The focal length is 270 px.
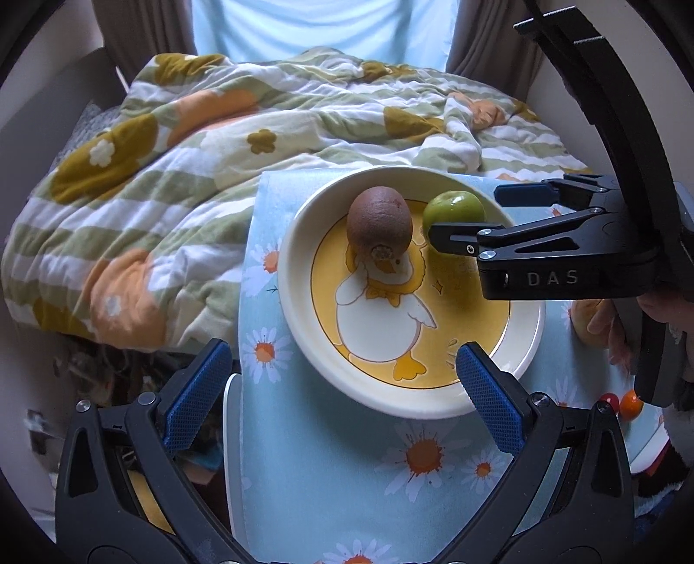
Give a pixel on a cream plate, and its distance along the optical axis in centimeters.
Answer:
(303, 330), 14.8 centimeters

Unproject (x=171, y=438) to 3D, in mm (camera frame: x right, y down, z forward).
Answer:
(-51, 51, 53)

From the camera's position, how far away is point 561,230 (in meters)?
0.096

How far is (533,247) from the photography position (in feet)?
0.314

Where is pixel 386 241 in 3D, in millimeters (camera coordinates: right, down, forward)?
(28, -16, 180)

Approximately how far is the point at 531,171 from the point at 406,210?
62.9 cm

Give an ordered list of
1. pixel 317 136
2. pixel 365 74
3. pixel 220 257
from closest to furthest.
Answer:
pixel 220 257, pixel 317 136, pixel 365 74

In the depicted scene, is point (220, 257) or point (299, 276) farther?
point (220, 257)

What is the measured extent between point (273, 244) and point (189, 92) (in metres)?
0.718

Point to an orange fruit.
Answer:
(585,321)

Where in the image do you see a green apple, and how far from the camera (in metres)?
[453,207], 0.177 metres

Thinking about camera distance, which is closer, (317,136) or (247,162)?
(247,162)

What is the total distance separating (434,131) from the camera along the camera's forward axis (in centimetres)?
56.8

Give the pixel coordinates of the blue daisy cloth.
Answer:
(329,472)

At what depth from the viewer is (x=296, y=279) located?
17.3 cm

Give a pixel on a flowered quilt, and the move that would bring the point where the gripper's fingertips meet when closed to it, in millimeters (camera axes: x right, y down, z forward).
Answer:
[174,173], offset (-360, -227, 325)

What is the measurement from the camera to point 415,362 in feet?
0.546

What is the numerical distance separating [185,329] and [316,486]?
0.358 m

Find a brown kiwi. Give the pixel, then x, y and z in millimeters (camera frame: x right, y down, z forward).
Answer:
[378, 221], at (23, -30, 180)

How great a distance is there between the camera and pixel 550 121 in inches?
33.47

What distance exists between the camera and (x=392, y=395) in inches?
5.57

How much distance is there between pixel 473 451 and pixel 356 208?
0.197 meters

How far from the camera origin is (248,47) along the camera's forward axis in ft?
3.063
